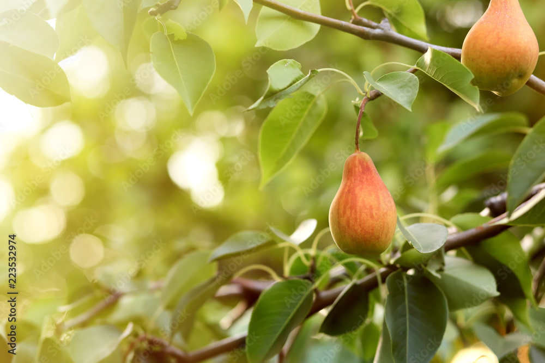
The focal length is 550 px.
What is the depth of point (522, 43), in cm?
40.0
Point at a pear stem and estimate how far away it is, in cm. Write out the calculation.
Pixel: (359, 121)
Edge pixels: (355, 152), (364, 96)
Span in the image = √((364 - 355)² + (152 - 96)²) = 57 px
Actual span ≈ 4.1 cm
Distance = focal length × actual span / span in the image = 550 × 4.1 / 57 = 39.6 cm
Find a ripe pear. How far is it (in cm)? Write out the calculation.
Pixel: (362, 209)
Edge pixels: (358, 151), (365, 253)
Span in the image = √((365 - 358)² + (253 - 151)²) = 102 px
Actual span ≈ 7.4 cm
Distance = focal length × actual span / span in the image = 550 × 7.4 / 102 = 39.9 cm
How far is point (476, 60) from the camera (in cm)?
40.1
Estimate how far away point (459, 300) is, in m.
0.497
